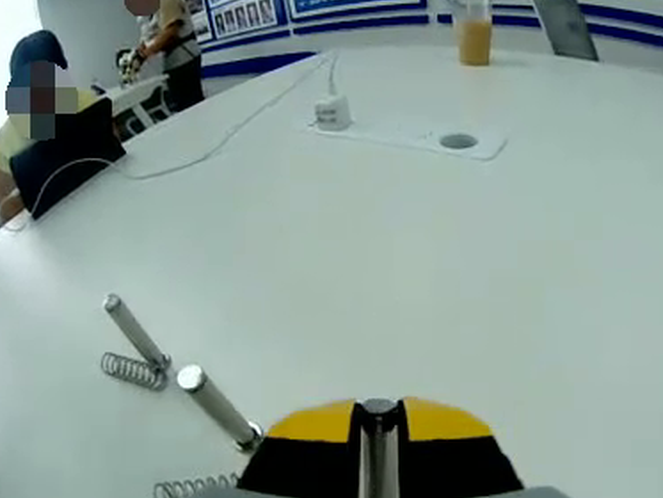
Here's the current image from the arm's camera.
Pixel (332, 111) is 28 mm above the table.
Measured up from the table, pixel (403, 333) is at 0 mm.
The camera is 164 mm above the table.
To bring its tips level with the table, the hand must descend 41 mm.
